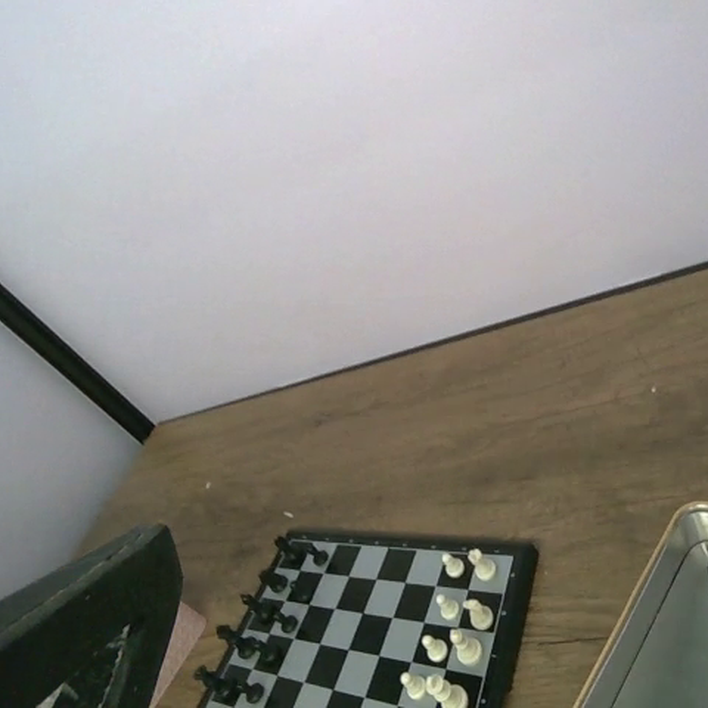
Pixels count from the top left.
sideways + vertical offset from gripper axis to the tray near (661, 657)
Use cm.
The gripper should go 15.1 centimetres right and 28.1 centimetres down.
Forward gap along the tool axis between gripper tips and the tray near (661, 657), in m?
0.195 metres ahead.
